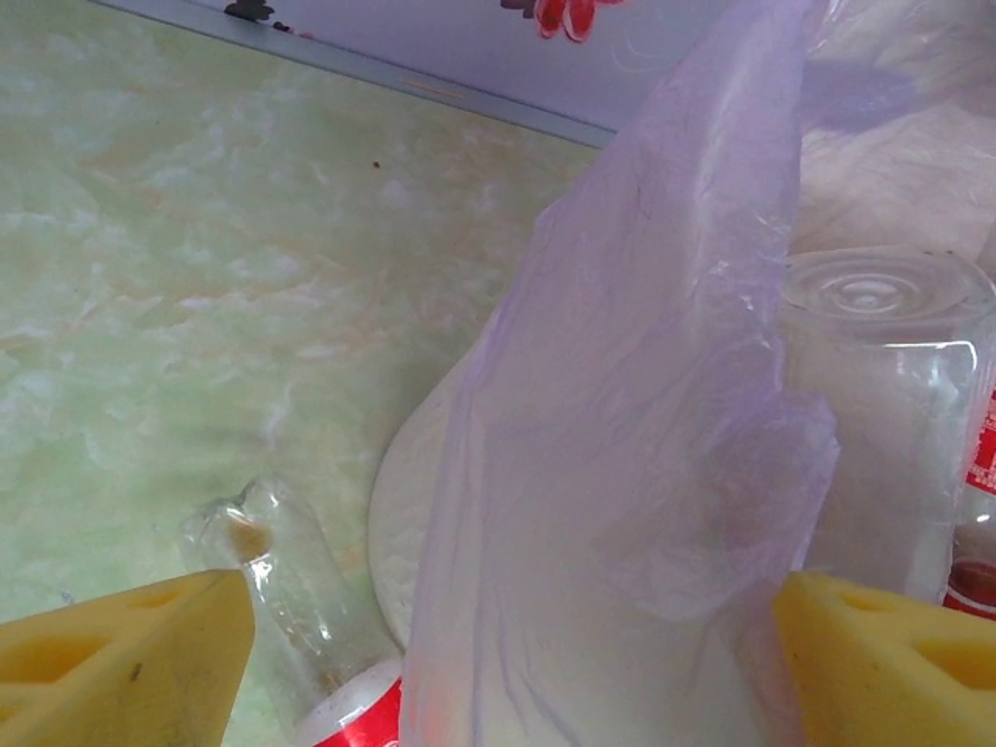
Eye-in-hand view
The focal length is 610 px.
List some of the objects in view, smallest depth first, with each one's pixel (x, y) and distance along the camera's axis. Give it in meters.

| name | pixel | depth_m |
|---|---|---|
| bottle with red label | [329, 663] | 0.324 |
| white round object | [403, 492] | 0.344 |

